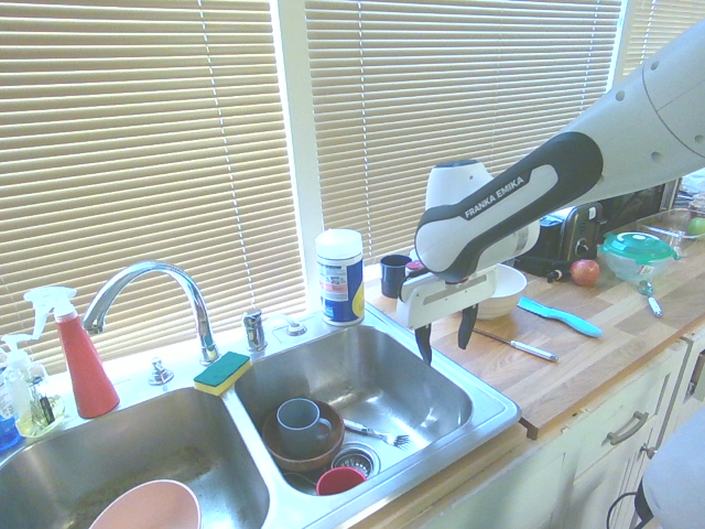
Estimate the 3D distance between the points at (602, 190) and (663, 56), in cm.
11.7
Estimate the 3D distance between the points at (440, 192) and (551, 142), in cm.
22.3
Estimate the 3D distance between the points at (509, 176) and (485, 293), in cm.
34.8
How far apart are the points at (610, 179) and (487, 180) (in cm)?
21.7
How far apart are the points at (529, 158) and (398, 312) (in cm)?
34.2
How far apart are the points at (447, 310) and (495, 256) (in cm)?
19.4
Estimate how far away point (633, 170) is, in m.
0.394
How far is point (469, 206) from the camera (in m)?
0.498
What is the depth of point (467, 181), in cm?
61.4
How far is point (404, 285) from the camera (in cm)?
67.7
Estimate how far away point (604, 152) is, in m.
0.396
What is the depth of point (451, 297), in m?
0.721
